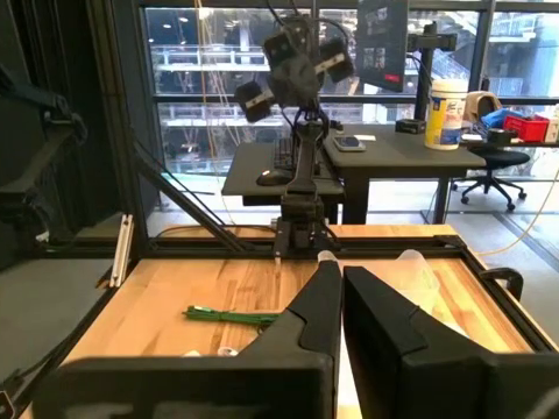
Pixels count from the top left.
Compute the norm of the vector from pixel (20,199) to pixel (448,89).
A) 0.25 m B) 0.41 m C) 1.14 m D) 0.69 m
C) 1.14 m
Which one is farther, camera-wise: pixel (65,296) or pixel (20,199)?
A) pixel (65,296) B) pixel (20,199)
A) pixel (65,296)
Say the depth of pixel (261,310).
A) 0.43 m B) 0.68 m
B) 0.68 m
